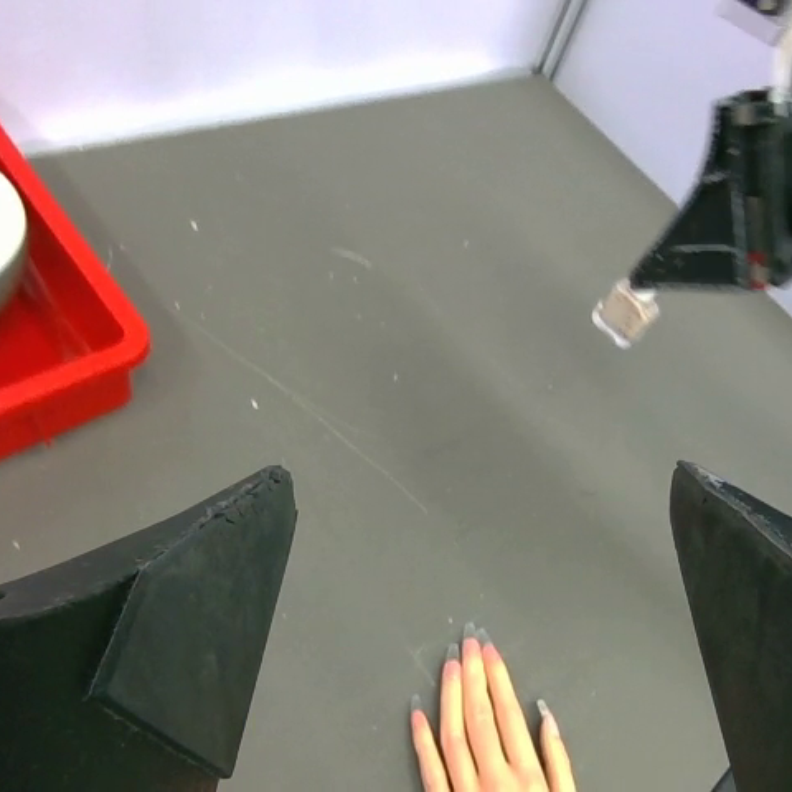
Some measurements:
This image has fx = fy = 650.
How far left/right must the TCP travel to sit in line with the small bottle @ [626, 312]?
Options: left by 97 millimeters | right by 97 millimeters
right by 97 millimeters
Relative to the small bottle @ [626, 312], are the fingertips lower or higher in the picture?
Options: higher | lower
lower
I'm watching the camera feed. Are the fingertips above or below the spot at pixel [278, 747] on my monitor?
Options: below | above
above
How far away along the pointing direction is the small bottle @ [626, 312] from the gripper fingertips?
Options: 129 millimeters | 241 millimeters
241 millimeters
